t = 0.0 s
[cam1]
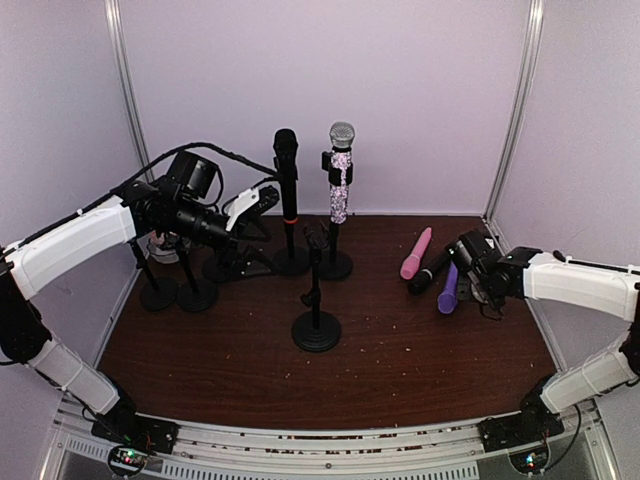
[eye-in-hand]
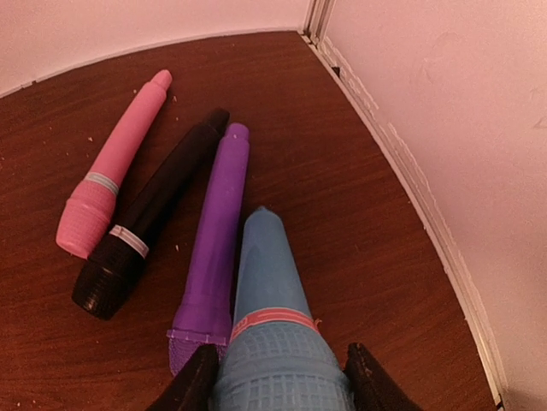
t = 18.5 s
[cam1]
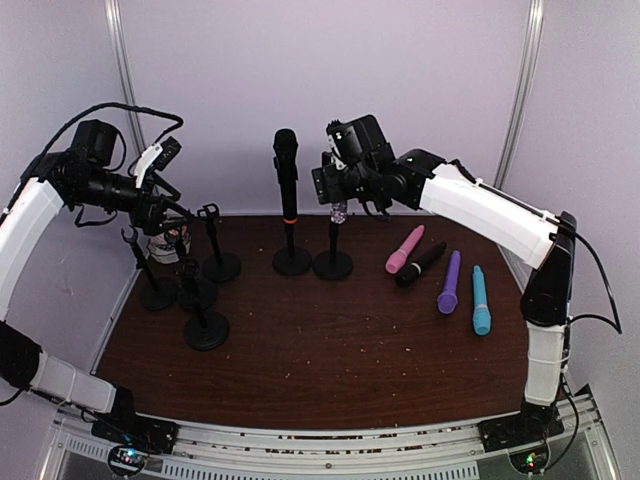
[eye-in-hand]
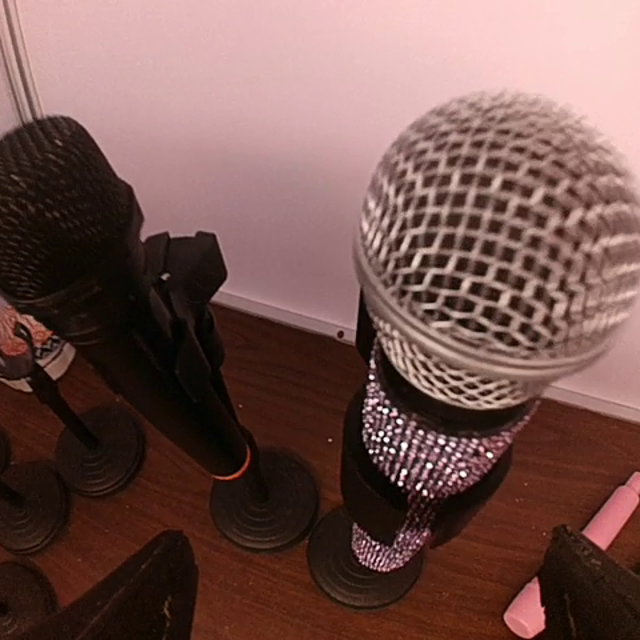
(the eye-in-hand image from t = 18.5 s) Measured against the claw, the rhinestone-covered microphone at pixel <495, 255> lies right.
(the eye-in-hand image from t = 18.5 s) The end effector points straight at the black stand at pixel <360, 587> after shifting 0.003 m left and 0.279 m down.
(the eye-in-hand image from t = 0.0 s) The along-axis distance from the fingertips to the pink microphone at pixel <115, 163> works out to 0.169 m.
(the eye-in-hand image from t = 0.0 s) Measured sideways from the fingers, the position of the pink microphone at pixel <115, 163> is 0.151 m left.
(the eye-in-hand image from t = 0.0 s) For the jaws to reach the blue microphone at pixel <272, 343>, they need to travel 0.003 m left, 0.015 m up and 0.005 m back.
